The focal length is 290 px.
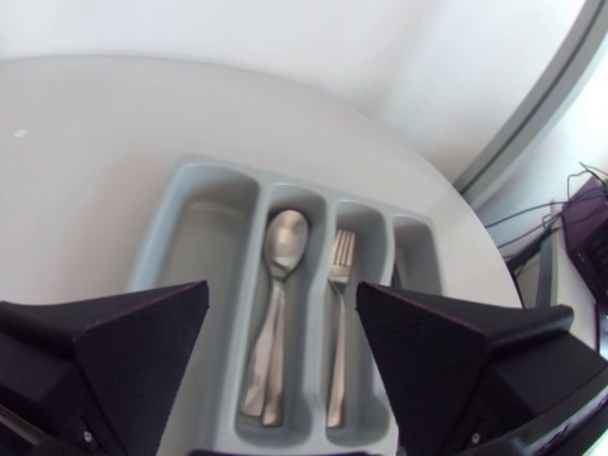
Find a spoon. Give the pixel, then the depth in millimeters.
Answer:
(271,310), 249 millimeters

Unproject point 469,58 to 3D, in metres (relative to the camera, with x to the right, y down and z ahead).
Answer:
(0.371, -0.361, 0.475)

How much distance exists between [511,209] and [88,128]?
4.006 feet

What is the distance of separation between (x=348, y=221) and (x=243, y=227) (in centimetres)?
10.7

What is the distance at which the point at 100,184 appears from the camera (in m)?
0.26

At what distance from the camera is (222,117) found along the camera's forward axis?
1.278 feet

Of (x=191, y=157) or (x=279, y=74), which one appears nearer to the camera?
(x=191, y=157)

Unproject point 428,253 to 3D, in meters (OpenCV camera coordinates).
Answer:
(0.137, 0.030, 0.296)

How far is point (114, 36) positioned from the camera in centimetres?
39.0

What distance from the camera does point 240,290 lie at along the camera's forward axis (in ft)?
0.67

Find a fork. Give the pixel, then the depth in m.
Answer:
(338,357), 0.241 m

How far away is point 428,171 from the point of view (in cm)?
48.8

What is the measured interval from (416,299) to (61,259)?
0.971ft

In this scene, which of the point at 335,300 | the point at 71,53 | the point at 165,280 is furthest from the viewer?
the point at 71,53

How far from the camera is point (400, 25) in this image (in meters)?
0.43

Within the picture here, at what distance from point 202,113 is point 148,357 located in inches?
15.48

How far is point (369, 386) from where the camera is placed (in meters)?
0.22

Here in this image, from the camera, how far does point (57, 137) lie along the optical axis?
27.2 cm

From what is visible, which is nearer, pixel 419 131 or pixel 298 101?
pixel 298 101
